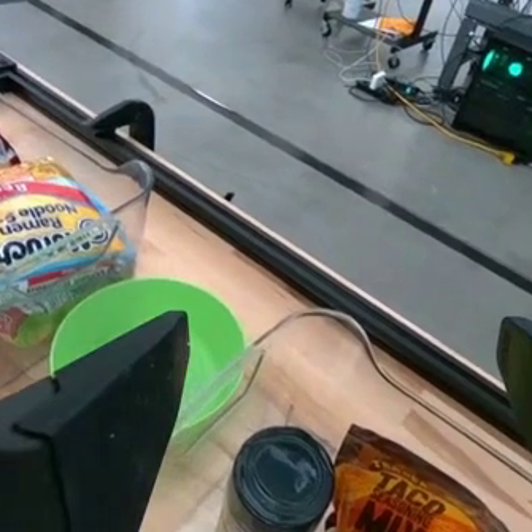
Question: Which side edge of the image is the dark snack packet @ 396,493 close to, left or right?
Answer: right

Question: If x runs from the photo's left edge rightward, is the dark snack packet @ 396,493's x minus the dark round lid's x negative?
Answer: no

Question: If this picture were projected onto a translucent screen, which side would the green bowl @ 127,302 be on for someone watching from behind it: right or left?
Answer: right

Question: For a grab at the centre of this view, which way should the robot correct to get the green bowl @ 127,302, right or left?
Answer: left

